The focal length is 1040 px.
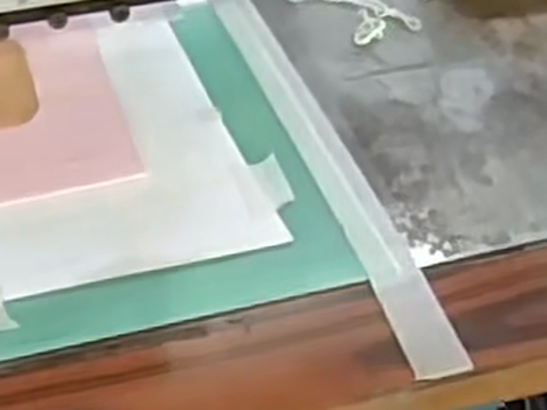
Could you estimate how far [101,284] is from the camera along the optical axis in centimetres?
44.3

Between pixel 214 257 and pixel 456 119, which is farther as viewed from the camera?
pixel 456 119

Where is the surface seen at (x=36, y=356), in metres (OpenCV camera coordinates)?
(-0.096, 0.061, 0.418)

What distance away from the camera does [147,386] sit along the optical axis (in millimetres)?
410

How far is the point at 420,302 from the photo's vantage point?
45.1cm

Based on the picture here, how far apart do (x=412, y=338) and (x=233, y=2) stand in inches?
9.94

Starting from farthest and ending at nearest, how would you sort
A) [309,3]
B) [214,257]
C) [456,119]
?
1. [309,3]
2. [456,119]
3. [214,257]

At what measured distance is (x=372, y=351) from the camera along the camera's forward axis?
434 millimetres

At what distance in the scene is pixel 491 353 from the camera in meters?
0.444

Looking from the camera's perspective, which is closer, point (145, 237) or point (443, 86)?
point (145, 237)

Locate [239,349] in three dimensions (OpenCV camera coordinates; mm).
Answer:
(-14, 59, 429)

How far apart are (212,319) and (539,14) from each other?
0.294 metres

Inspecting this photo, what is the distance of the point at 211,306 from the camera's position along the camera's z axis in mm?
442

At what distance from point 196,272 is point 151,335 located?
38 mm

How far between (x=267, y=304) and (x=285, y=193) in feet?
0.214

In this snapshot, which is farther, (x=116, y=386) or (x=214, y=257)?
(x=214, y=257)

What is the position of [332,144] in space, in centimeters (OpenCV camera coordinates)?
(2.9, -3.0, 51.9)

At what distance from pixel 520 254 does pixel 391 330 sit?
7.5 centimetres

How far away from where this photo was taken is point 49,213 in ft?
1.541

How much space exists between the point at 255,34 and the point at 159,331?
21.4 centimetres

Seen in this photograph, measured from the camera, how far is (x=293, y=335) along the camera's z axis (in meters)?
0.436

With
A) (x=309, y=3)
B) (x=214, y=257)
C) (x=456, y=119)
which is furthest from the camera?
(x=309, y=3)

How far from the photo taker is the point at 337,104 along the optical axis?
54.3 centimetres
